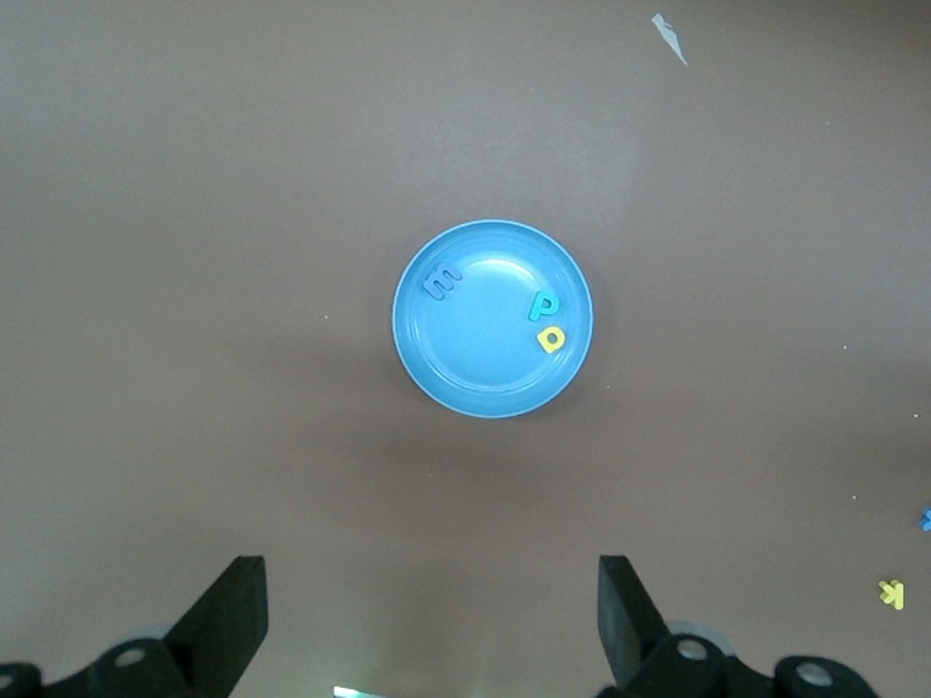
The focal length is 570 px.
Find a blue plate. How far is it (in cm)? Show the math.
Position in the image: (492, 320)
Edge pixels: (393, 318), (592, 318)
Size in pixels = 592 - 393 = 199 px
True size ≈ 19.7 cm
Distance = focal length · true size / size in pixels = 570 · 19.7 / 199 = 56.4 cm
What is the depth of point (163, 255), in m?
0.58
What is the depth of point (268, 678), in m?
0.67
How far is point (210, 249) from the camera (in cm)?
57.4
